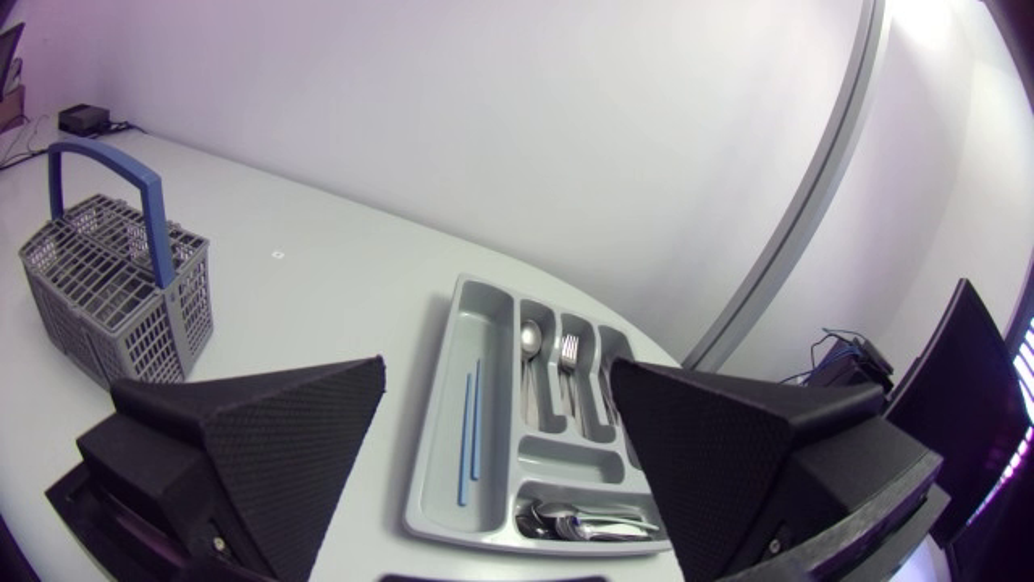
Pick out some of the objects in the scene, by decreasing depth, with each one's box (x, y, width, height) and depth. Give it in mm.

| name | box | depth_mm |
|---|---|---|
| silver spoon | [520, 318, 23, 110] | 522 |
| silver fork | [559, 333, 23, 97] | 515 |
| gray cutlery tray | [404, 275, 266, 281] | 360 |
| silver spoon | [532, 501, 127, 29] | 293 |

